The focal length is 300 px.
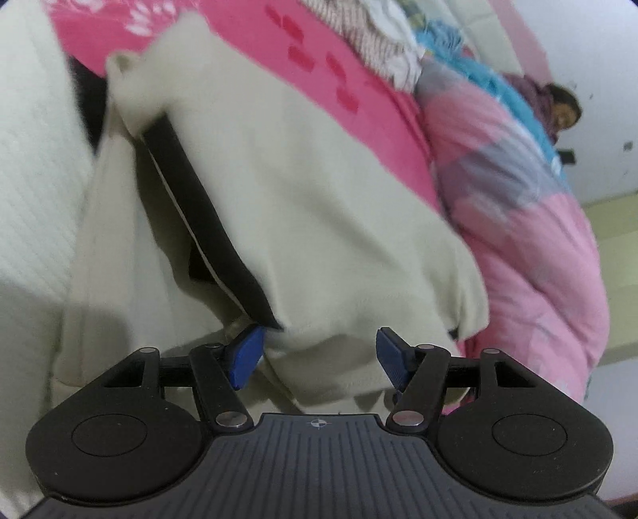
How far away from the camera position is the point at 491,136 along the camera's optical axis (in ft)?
1.414

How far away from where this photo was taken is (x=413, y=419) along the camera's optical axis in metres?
0.059

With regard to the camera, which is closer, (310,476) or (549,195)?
(310,476)

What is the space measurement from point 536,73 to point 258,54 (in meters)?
1.388

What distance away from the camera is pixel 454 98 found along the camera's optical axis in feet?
1.561

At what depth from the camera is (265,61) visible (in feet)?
0.855

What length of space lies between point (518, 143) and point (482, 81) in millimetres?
241

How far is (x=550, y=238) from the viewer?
0.395 metres

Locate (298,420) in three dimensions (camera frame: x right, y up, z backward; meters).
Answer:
(-0.005, -0.036, -0.061)

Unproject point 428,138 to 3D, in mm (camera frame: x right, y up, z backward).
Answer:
(215, 243, -529)

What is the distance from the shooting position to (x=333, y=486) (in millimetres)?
42

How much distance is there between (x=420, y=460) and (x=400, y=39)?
647 millimetres

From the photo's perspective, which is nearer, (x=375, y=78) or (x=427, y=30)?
(x=375, y=78)

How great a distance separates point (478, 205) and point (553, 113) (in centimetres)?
86.8

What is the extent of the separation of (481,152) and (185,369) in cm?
53.0

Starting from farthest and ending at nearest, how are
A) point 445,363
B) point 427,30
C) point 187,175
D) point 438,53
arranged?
point 427,30, point 438,53, point 187,175, point 445,363

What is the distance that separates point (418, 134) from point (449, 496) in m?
0.595

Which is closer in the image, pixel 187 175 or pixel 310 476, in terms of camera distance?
pixel 310 476

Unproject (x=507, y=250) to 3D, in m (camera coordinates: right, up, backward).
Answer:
(0.319, 0.018, -0.436)

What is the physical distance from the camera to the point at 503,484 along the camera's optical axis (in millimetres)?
35

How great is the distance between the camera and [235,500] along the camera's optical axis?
37 millimetres

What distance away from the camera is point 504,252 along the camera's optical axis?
44.0cm

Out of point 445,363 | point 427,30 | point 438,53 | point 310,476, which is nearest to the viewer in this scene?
point 310,476
